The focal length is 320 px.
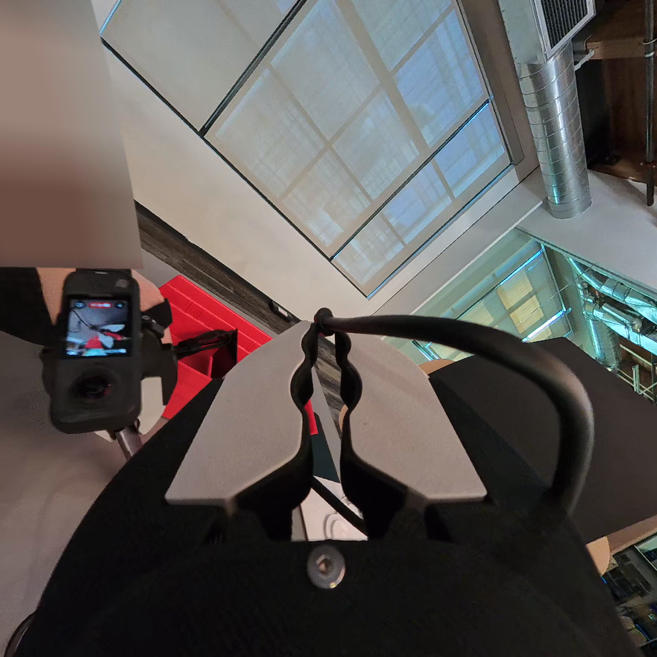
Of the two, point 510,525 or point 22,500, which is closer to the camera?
point 510,525

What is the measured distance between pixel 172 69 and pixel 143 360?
111.47 inches

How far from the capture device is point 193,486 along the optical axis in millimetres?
65

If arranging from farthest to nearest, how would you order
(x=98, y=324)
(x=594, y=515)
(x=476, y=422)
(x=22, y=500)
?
(x=594, y=515) → (x=22, y=500) → (x=98, y=324) → (x=476, y=422)

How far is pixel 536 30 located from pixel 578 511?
2.701 meters

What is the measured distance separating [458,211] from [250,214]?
7.381ft

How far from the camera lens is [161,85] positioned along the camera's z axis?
2303mm

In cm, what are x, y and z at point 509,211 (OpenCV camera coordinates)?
(187.7, -120.3, 338.4)

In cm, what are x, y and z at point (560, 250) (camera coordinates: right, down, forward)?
(216.8, -72.1, 302.4)

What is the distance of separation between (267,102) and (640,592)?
753.4 cm

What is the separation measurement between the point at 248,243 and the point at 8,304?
9.127 feet

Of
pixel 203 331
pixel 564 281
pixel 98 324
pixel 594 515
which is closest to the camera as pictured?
pixel 98 324

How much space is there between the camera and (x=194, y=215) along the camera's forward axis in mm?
2759

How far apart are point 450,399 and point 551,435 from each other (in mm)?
465

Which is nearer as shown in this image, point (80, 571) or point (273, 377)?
point (80, 571)

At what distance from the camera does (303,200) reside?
9.986 feet

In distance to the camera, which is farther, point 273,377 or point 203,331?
point 203,331

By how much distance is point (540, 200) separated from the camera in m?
3.207

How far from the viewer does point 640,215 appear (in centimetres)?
265.5

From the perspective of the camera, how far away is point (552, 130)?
251.8 centimetres

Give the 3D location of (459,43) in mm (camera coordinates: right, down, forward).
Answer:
(1056, -2283, 2687)

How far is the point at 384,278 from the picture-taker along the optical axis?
12.476 feet

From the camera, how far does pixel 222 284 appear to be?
2864 mm
